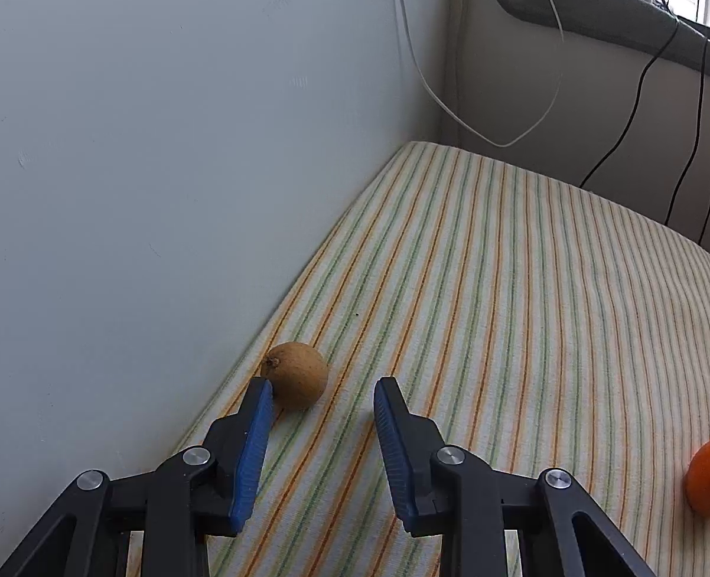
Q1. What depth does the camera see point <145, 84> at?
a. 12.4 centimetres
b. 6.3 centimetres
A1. b.

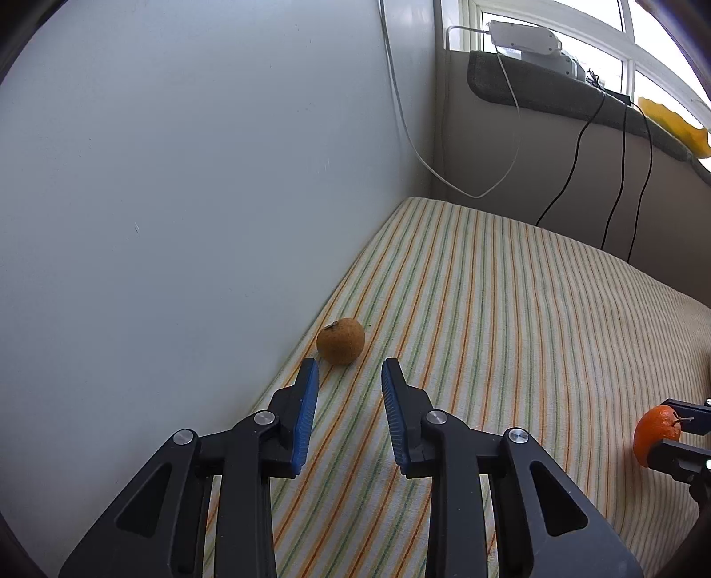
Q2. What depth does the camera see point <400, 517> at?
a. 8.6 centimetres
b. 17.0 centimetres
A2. a.

